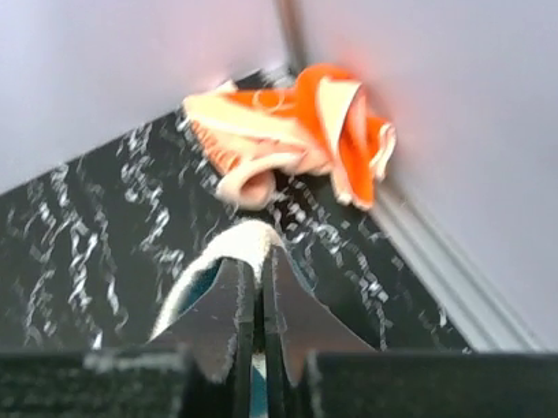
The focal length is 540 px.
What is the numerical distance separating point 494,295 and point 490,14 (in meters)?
0.329

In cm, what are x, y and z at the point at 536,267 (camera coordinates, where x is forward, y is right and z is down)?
(53.2, 25.3, 5.7)

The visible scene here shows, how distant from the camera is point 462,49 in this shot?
468 millimetres

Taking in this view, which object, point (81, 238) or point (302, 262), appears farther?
point (81, 238)

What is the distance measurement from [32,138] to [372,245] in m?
0.543

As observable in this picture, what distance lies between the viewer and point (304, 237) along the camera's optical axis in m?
0.697

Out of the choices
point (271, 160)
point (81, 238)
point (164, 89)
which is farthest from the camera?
point (164, 89)

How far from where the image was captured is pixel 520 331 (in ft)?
1.933

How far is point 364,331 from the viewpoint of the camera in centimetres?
60.9

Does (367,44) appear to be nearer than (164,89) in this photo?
Yes

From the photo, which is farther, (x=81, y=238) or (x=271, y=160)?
(x=81, y=238)

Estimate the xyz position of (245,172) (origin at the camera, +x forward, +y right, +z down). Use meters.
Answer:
(0.687, -0.043, -0.047)

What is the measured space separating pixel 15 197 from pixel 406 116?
2.022ft

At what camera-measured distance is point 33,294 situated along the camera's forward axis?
0.727m

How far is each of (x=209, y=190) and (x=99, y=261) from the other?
0.183m

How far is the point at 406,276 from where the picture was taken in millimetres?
638

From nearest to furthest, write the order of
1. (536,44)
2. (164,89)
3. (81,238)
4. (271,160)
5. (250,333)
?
(250,333) < (536,44) < (271,160) < (81,238) < (164,89)

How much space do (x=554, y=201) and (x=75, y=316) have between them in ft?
1.873

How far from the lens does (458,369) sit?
0.113 feet

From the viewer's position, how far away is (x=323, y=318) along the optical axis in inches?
3.71

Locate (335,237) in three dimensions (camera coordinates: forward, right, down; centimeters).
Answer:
(68.8, 7.2, 3.5)

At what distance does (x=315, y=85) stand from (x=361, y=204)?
0.172m

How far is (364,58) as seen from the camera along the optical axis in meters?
0.670
